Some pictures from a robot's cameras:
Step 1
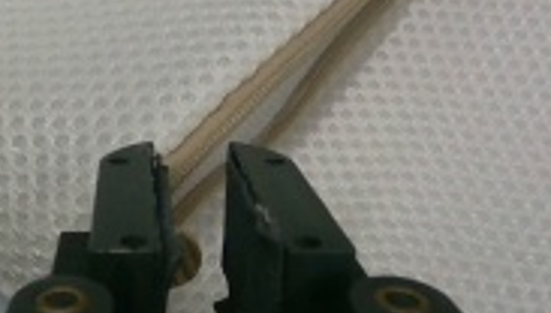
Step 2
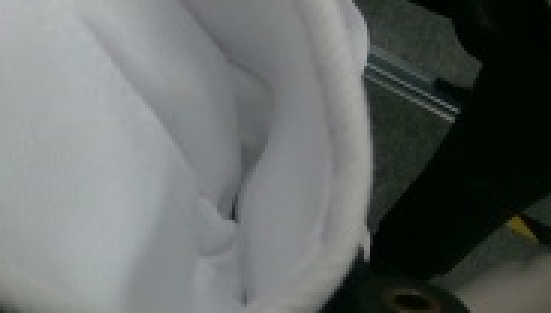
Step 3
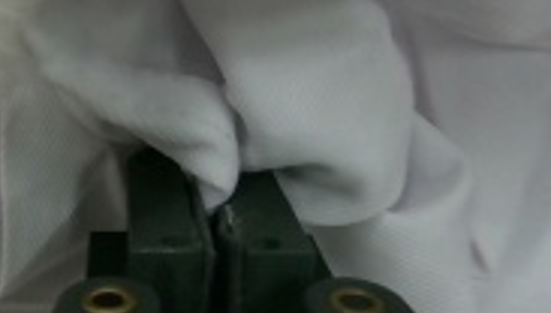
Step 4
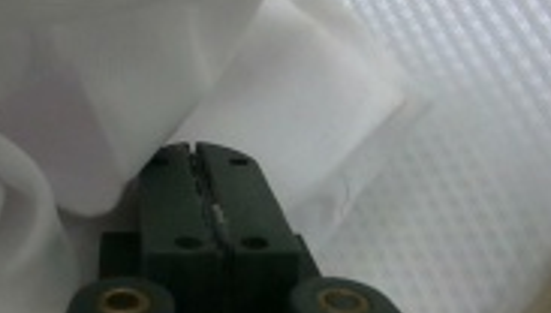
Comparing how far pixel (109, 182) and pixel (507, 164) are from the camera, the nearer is pixel (109, 182).
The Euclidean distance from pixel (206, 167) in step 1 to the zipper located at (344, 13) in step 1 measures 0.06 metres.
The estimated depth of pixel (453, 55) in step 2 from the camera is 1.50 metres.
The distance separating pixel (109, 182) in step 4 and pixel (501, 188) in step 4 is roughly 0.10 metres.
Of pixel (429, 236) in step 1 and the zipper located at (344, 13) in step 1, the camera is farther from the zipper located at (344, 13) in step 1.
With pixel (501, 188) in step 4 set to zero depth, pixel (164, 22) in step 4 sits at -0.06 metres.
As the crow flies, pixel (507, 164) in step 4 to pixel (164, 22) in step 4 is 0.10 metres.
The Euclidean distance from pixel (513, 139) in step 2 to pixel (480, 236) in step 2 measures 0.13 metres.
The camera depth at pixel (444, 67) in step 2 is 1.46 metres.
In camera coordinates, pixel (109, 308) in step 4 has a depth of 0.07 metres.
